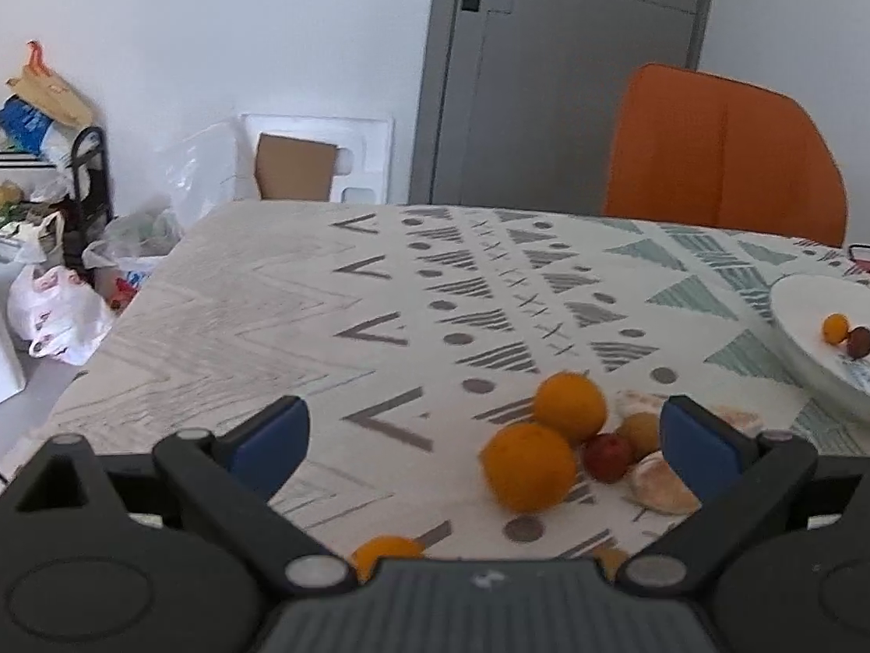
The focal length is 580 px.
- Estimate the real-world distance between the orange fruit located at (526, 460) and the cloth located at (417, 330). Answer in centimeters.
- 14.3 cm
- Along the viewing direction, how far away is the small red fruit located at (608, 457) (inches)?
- 10.4 in
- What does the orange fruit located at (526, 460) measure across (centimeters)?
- 3.8 cm
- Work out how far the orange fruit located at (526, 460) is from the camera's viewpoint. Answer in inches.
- 9.2 in
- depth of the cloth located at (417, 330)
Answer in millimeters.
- 357 mm
